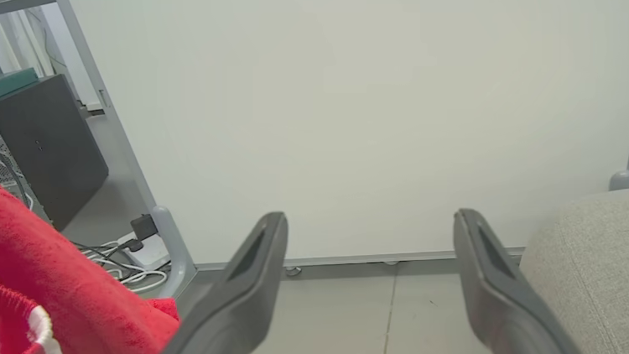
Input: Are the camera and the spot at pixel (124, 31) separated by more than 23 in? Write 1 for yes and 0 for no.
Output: 1
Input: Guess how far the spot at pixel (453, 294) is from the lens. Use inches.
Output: 33.4 in
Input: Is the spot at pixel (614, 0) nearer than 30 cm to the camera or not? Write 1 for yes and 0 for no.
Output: 0
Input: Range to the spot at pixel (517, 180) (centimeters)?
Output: 74.7 cm
